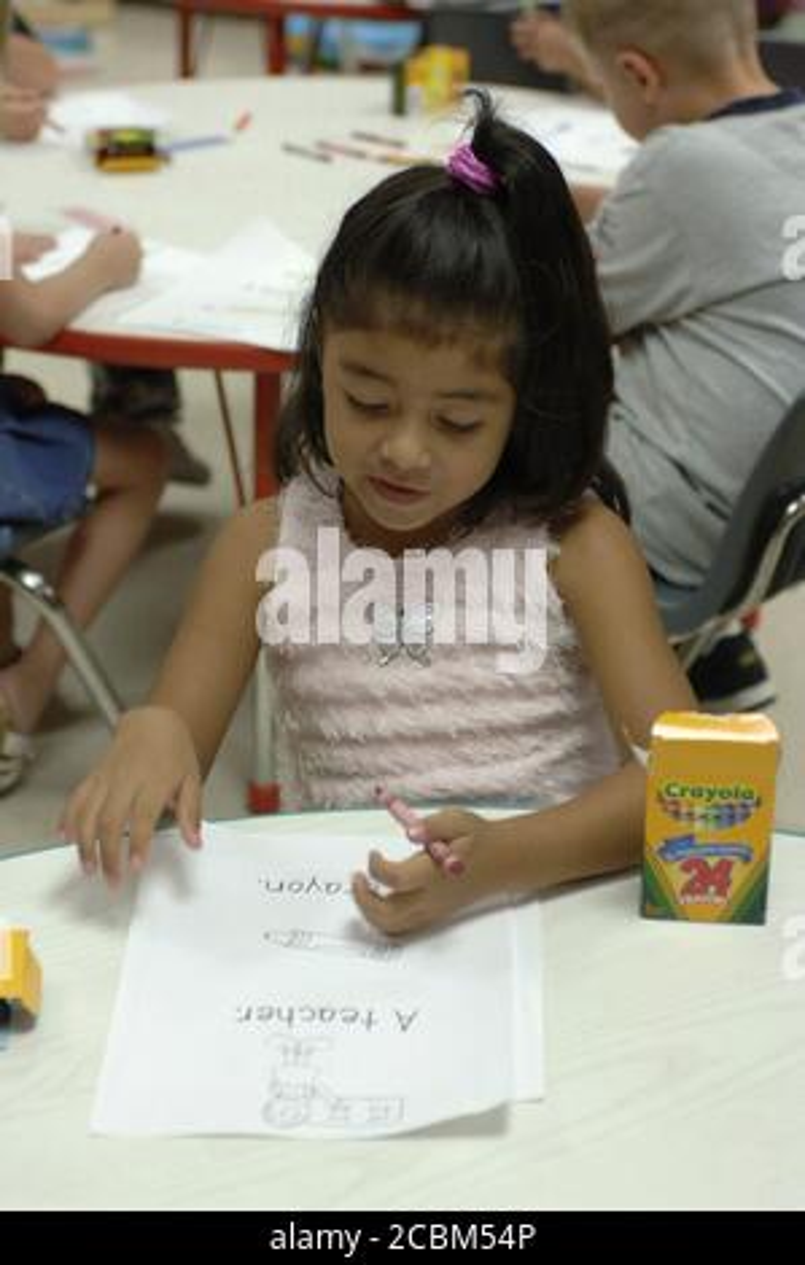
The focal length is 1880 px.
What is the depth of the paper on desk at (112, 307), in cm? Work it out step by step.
Opposite edges: (26, 272), (201, 258)
Actual size across the line of sight ≈ 22.0 cm
Size in pixels = √((201 - 26)² + (272 - 258)²) = 176 px
Distance from the camera = focal length · actual size / size in pixels = 1880 · 22.0 / 176 = 235.0 cm
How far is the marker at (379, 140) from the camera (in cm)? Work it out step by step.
Opposite edges: (351, 134), (407, 145)
Actual size across the line of sight ≈ 9.0 cm
Size in pixels = √((407 - 351)² + (145 - 134)²) = 57 px
Distance from the camera = focal length · actual size / size in pixels = 1880 · 9.0 / 57 = 296.8 cm
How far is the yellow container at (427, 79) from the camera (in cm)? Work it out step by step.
Opposite edges: (395, 80), (469, 80)
Actual size across the line of sight ≈ 12.7 cm
Size in pixels = 469 - 395 = 74 px
Distance from the camera = focal length · actual size / size in pixels = 1880 · 12.7 / 74 = 322.6 cm
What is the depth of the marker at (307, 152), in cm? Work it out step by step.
Opposite edges: (281, 146), (333, 157)
Actual size across the line of sight ≈ 8.2 cm
Size in pixels = √((333 - 281)² + (157 - 146)²) = 53 px
Distance from the camera = focal length · actual size / size in pixels = 1880 · 8.2 / 53 = 290.9 cm
